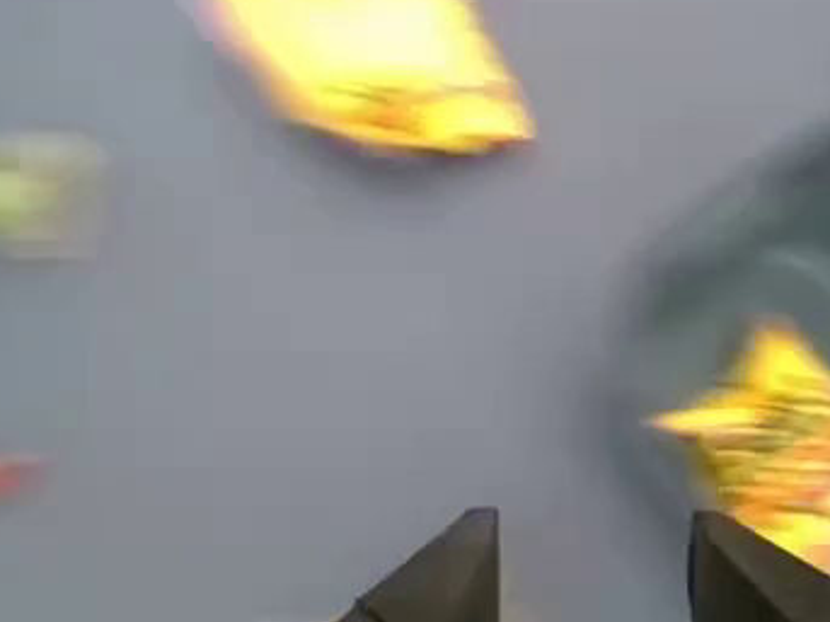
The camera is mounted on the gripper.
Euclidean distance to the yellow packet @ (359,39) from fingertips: 0.171 meters.
